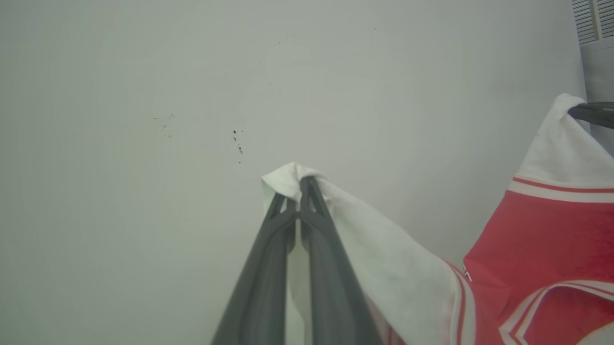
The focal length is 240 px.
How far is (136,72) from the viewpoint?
0.327 meters

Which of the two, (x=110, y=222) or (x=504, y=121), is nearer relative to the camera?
(x=110, y=222)

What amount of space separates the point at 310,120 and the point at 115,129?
284 millimetres

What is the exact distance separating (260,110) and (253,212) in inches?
6.39

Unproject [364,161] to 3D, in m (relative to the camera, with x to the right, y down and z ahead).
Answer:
(0.107, -0.008, 0.427)

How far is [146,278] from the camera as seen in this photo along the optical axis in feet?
1.066

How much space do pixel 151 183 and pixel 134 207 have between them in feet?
0.131

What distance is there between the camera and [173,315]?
33.3 cm

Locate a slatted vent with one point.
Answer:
[592,19]

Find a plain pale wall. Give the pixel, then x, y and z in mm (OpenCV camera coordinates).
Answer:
(144, 216), at (-229, 72, 327)

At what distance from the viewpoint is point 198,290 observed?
34.4 centimetres

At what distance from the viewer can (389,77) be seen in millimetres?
451

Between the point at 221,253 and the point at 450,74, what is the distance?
22.01 inches

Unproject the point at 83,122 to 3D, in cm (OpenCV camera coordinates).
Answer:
(-30.3, -5.9, 30.6)

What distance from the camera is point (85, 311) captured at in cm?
30.2

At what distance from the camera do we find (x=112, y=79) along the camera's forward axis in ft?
1.041

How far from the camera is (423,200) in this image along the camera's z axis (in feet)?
1.509

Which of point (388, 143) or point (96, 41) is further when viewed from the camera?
point (388, 143)

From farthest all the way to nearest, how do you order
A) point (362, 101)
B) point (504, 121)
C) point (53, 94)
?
point (504, 121)
point (362, 101)
point (53, 94)
